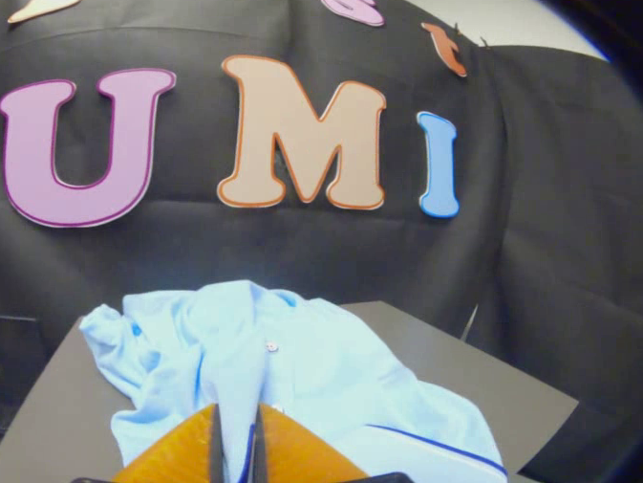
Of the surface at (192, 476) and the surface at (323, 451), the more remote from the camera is the surface at (323, 451).
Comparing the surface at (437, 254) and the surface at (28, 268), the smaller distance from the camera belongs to the surface at (28, 268).
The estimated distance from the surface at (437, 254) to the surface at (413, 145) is 30.0 cm.
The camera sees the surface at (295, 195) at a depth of 52.3 cm.
